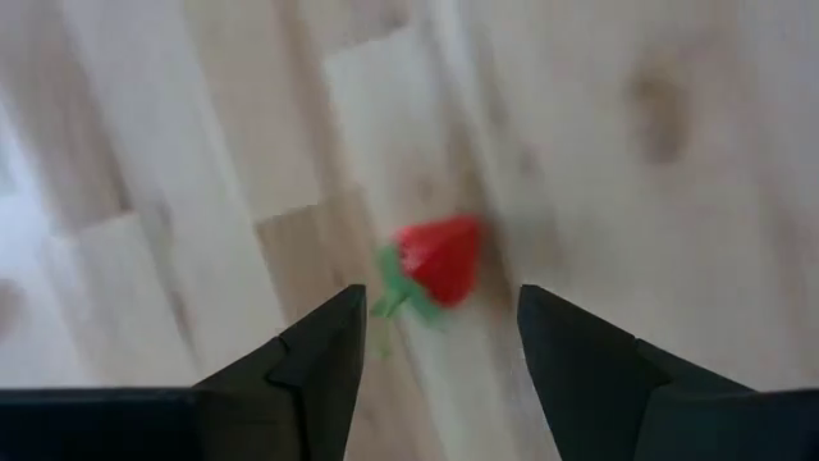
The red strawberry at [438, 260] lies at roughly 142 mm from the camera.
